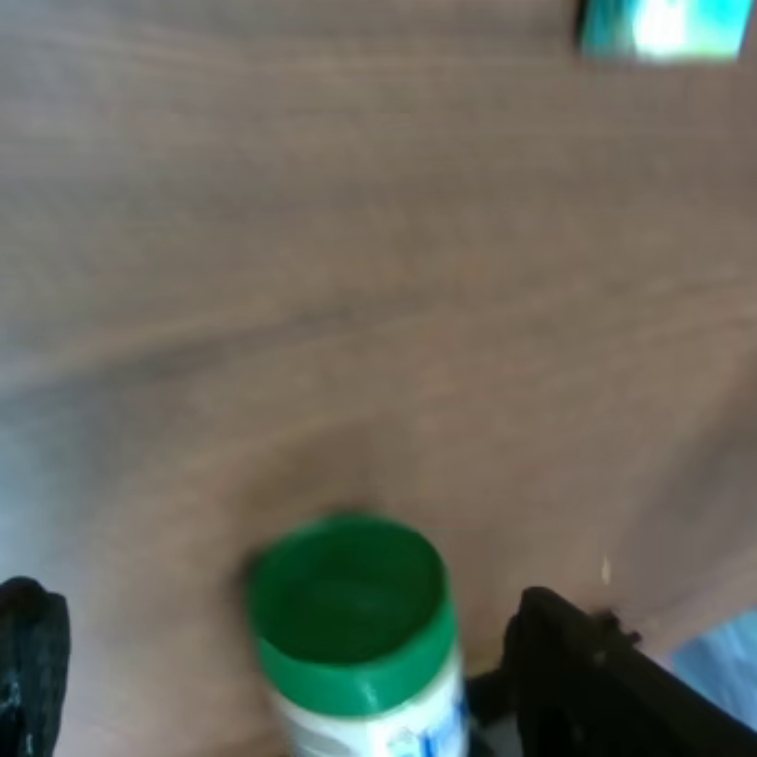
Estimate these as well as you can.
In image pixel coordinates, with x growing rightward, does the green lid have a smaller x value than the teal packet at (659, 16)?
Options: yes | no
-> yes
Reading the image from its right edge, does the green lid come later than the teal packet at (659, 16)?
Options: yes | no
-> yes
